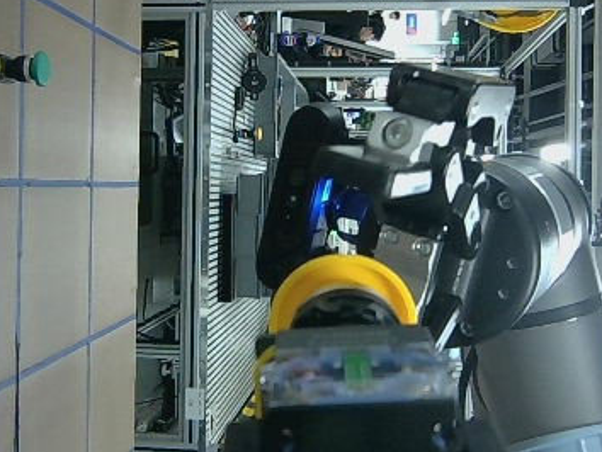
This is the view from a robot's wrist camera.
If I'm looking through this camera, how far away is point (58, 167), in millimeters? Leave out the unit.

1082

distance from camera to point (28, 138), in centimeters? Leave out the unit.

98.2

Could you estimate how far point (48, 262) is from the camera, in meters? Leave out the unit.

1.062

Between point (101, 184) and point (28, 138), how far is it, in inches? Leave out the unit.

10.8

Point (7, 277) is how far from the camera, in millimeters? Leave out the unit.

946

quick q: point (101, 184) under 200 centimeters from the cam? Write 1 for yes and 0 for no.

1

